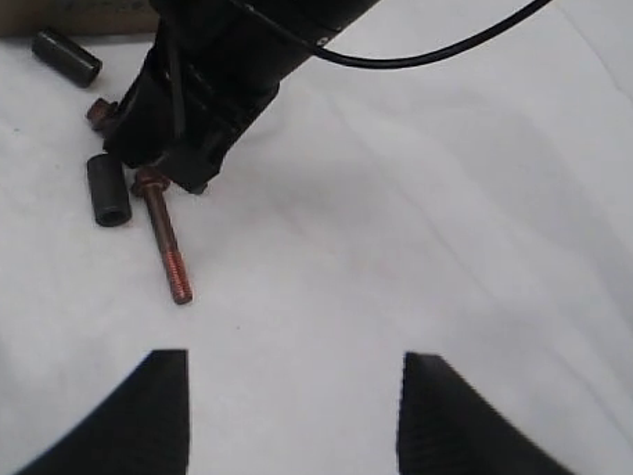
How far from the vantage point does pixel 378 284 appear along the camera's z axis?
0.414m

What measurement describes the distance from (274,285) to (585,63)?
1.760ft

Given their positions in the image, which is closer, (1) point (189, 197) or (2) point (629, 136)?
(1) point (189, 197)

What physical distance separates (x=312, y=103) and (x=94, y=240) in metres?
0.203

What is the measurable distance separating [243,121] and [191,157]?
0.029 m

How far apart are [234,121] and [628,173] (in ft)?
1.581

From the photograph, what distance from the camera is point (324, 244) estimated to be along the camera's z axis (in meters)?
0.409

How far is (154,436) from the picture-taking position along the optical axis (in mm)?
93

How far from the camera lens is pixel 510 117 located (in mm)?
606

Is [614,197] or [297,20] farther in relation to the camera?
[614,197]

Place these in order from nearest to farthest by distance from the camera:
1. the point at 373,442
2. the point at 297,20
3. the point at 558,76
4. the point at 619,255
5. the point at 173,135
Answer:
the point at 297,20
the point at 173,135
the point at 373,442
the point at 619,255
the point at 558,76

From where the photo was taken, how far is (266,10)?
0.263 metres

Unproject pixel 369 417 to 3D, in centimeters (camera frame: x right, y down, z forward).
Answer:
(2.7, 9.3, 35.8)

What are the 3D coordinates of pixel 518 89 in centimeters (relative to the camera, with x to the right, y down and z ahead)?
(18.7, -13.8, 64.0)

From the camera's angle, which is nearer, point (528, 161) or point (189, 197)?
point (189, 197)

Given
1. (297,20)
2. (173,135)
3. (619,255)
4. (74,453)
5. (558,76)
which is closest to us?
(74,453)

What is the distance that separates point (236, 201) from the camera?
15.36 inches

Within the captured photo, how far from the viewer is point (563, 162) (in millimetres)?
607

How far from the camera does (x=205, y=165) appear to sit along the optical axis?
31.5 cm

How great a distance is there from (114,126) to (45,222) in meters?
0.059

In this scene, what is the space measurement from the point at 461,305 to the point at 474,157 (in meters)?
0.149

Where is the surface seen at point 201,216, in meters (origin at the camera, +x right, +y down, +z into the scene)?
(-0.063, -0.011, 0.371)

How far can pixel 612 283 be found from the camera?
54.1 centimetres
